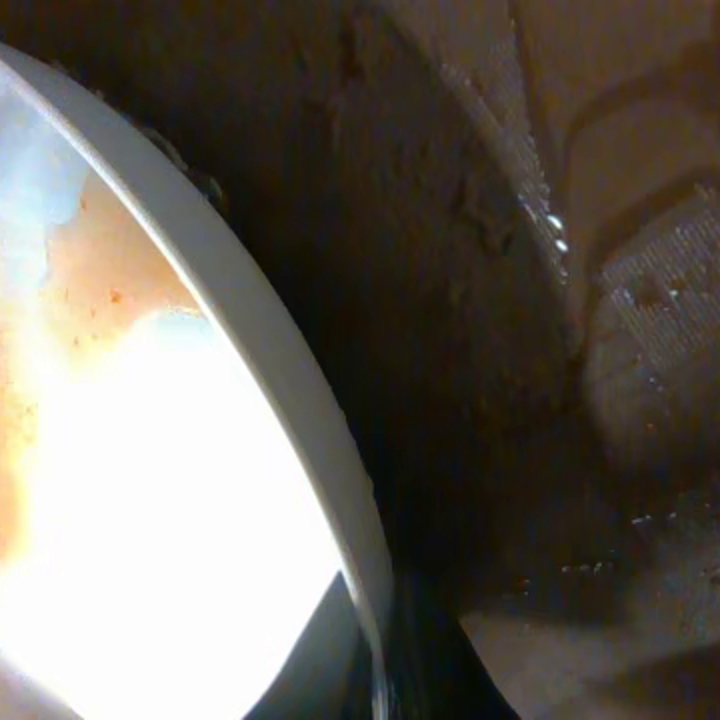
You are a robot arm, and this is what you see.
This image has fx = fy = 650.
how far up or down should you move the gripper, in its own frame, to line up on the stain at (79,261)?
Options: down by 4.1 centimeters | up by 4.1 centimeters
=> up by 4.1 centimeters
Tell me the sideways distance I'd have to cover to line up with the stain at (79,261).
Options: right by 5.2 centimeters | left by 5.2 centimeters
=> left by 5.2 centimeters
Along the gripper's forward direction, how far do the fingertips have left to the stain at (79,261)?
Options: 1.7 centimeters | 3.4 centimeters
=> 3.4 centimeters
